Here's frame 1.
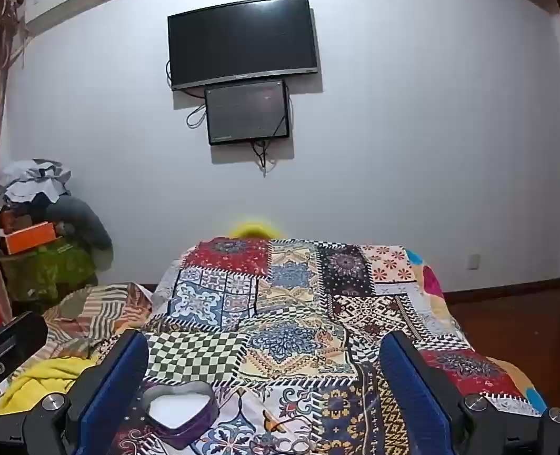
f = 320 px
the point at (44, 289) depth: 1.34 m.
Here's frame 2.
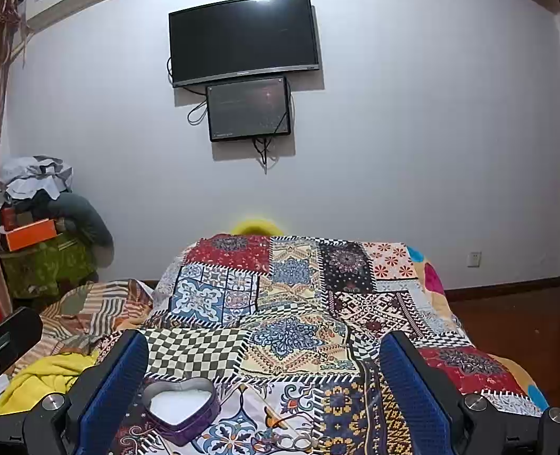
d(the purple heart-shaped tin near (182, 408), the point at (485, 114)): 1.86 m.
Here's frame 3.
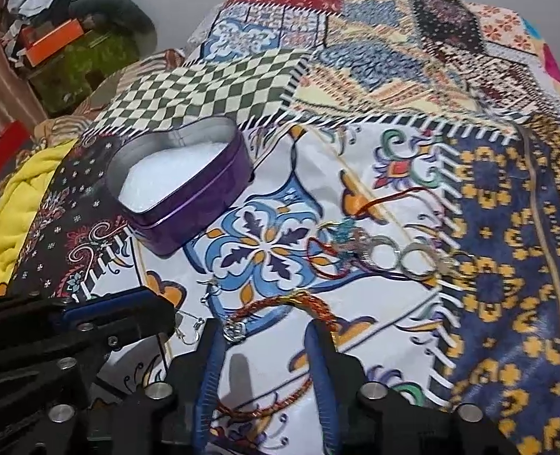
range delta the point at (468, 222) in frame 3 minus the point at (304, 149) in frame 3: -0.04 m.
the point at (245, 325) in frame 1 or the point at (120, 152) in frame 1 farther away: The point at (120, 152) in frame 1.
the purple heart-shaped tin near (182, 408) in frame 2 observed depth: 0.35 m.
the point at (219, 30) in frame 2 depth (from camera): 1.39 m.
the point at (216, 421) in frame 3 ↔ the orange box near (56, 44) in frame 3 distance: 1.59 m.
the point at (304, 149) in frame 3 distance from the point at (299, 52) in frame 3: 0.12 m.
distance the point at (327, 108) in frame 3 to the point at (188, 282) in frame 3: 0.15 m.
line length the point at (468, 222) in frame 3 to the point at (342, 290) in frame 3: 0.09 m.
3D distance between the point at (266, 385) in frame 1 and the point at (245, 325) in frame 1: 0.28 m.
